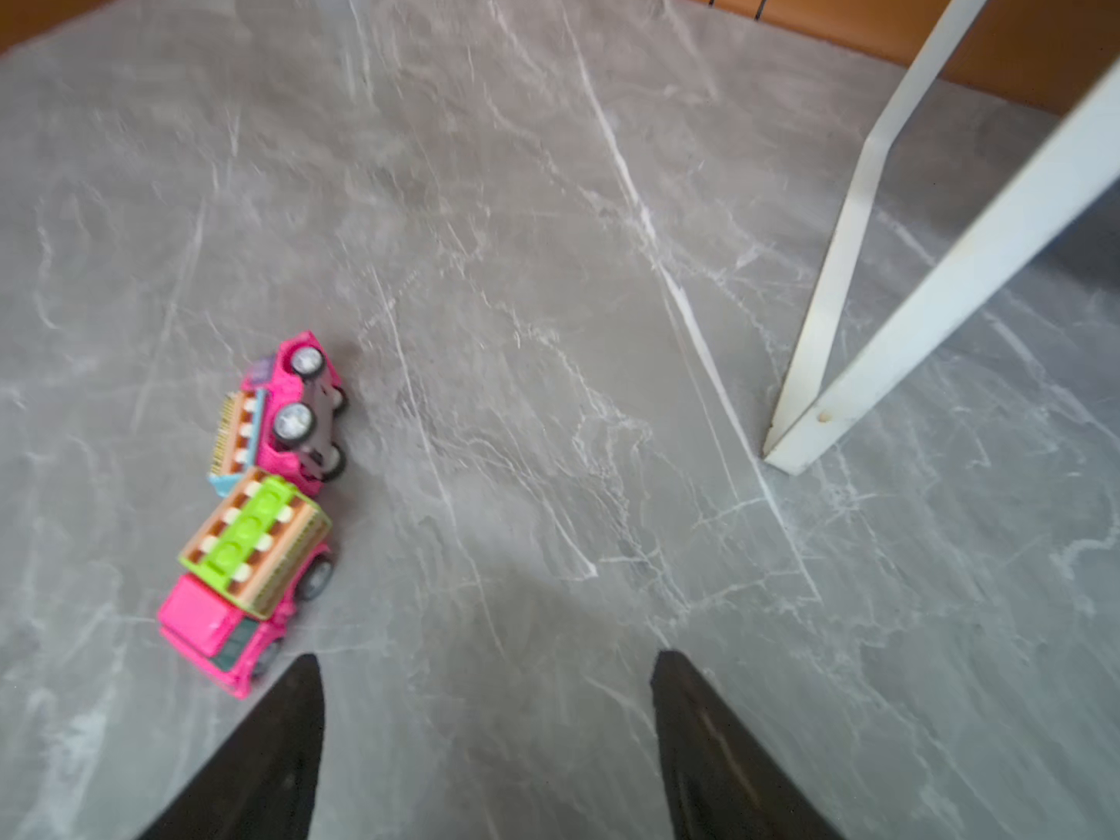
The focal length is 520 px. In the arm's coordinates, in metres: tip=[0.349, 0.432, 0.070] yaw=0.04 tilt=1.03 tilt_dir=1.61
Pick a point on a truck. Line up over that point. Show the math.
Truck: pixel (246, 567)
Where the gripper would land: (484, 695)
Error right in the picture ≈ -0.060 m
Error up in the picture ≈ 0.026 m
Picture right, in the arm's axes = (cos(yaw), sin(yaw)) = (cos(0.04), sin(0.04)) = (0.999, 0.040)
Picture up, in the arm's axes = (-sin(yaw), cos(yaw)) = (-0.040, 0.999)
Move = error right × picture right + error up × picture up = -0.060 × (0.999, 0.040) + 0.026 × (-0.040, 0.999) = (-0.061, 0.024) m
Goal = tip + move = (0.349, 0.432) + (-0.061, 0.024) = (0.288, 0.456) m
Length of the move = √((-0.061)² + 0.024²) = 0.066 m
Lined up to begin with (within 0.02 m)? 0.066 ≥ 0.02, so no
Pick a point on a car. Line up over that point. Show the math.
Car: pixel (291, 414)
Where the gripper would land: (484, 695)
Error right in the picture ≈ -0.058 m
Error up in the picture ≈ 0.069 m
Picture right, in the arm's axes = (cos(yaw), sin(yaw)) = (cos(0.04), sin(0.04)) = (0.999, 0.040)
Picture up, in the arm's axes = (-sin(yaw), cos(yaw)) = (-0.040, 0.999)
Move = error right × picture right + error up × picture up = -0.058 × (0.999, 0.040) + 0.069 × (-0.040, 0.999) = (-0.061, 0.067) m
Goal = tip + move = (0.349, 0.432) + (-0.061, 0.067) = (0.288, 0.499) m
Length of the move = √((-0.061)² + 0.067²) = 0.091 m
Lined up to begin with (within 0.02 m)? 0.091 ≥ 0.02, so no
